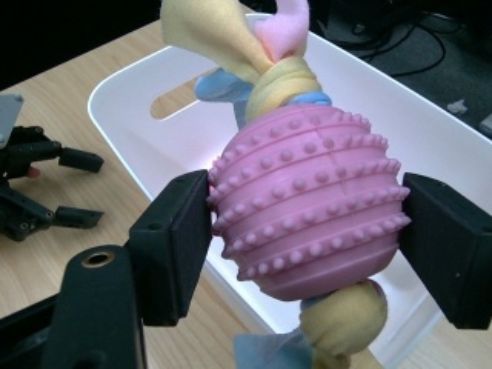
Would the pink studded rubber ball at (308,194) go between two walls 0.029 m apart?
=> nope
